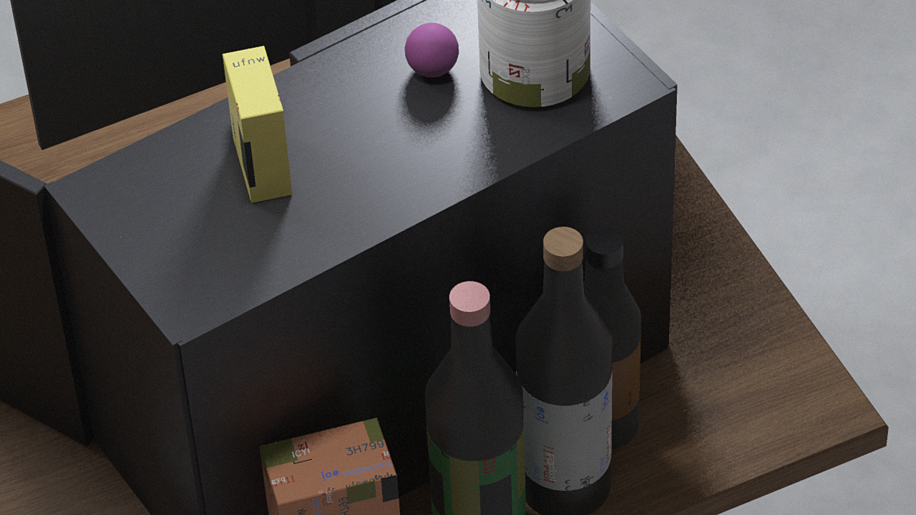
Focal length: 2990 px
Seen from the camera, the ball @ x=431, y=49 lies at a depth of 232 cm.
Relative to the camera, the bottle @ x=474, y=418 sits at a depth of 228 cm.
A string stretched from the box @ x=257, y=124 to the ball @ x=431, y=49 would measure 18 cm.
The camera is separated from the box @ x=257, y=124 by 221 cm.
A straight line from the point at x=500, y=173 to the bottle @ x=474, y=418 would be 19 cm long.
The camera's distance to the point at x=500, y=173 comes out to 228 cm.
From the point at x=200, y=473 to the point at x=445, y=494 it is 20 cm.
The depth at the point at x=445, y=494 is 236 cm.
